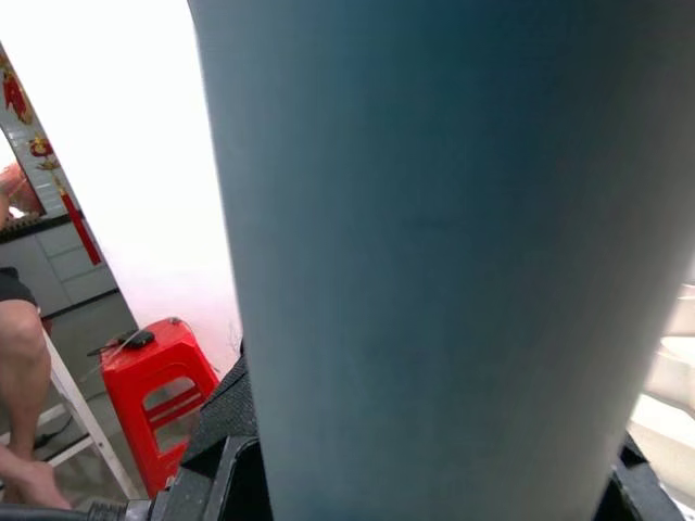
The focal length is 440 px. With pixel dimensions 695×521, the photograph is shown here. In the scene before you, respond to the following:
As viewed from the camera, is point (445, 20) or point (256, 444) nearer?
point (445, 20)

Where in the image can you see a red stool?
(152, 379)

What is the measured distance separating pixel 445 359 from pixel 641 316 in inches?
0.92

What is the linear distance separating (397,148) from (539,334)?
2.5 cm

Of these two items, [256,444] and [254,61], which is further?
[256,444]

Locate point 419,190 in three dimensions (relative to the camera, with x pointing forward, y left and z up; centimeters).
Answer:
(4.2, -0.7, 0.6)

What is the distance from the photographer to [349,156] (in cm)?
4.3

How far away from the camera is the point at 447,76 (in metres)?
0.039

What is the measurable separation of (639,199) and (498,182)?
0.049ft

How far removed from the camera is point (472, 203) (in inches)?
1.64

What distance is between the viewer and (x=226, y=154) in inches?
1.95

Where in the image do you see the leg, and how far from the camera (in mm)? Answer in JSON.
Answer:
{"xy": [436, 250], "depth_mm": 44}

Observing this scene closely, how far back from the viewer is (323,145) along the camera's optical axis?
1.69 inches

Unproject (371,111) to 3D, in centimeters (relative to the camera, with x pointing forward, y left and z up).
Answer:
(4.1, -0.2, 1.3)

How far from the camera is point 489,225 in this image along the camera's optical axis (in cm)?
4.2

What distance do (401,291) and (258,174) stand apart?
0.020 metres

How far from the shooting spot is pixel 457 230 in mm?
43

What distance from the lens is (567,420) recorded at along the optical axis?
0.054 metres

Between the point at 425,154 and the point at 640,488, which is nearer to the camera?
the point at 425,154
